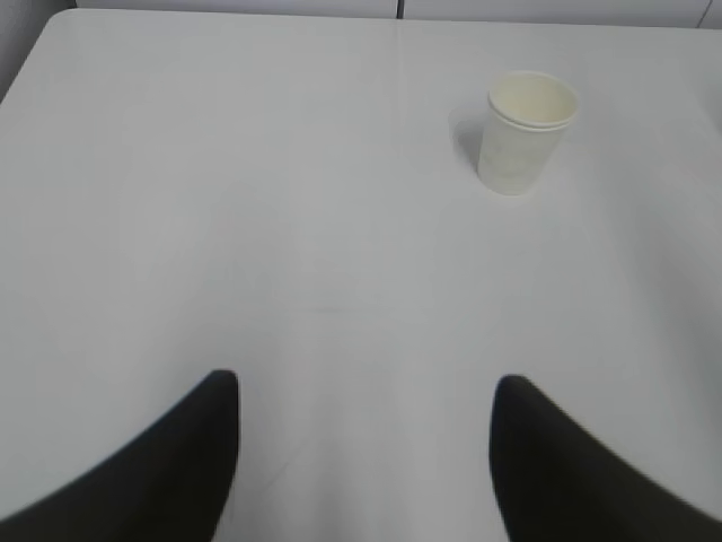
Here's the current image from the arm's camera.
camera depth of the point at x=96, y=173 = 47.8 centimetres.
camera depth of the point at x=293, y=405 = 35.9 centimetres.
camera depth of the point at x=450, y=342 = 39.4 centimetres.
camera depth of the point at x=632, y=376 = 38.5 centimetres.
camera depth of the point at x=668, y=153 = 53.9 centimetres.
camera depth of the point at x=441, y=296 = 41.8 centimetres.
the point at x=715, y=32 → the point at x=450, y=342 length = 57.7 centimetres.
camera-to-point at x=715, y=32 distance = 68.5 centimetres.
